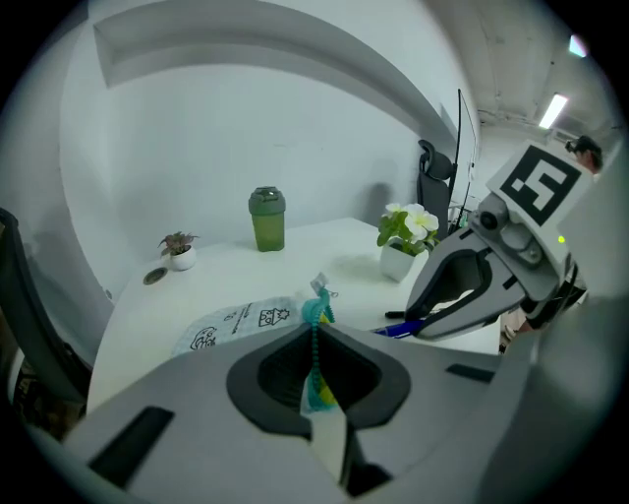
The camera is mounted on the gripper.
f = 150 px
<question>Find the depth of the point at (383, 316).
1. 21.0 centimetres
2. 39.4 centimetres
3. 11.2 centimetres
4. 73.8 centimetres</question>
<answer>1. 21.0 centimetres</answer>
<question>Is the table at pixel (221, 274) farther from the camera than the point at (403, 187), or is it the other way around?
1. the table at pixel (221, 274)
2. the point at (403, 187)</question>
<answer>2. the point at (403, 187)</answer>
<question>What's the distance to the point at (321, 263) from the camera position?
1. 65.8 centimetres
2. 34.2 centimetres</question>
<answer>2. 34.2 centimetres</answer>
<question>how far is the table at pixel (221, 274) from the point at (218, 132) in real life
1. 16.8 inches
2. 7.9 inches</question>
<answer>1. 16.8 inches</answer>
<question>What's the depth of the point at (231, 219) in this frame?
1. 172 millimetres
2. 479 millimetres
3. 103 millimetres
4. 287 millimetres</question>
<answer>2. 479 millimetres</answer>
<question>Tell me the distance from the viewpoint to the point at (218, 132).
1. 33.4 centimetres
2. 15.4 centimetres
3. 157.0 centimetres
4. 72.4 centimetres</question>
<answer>1. 33.4 centimetres</answer>
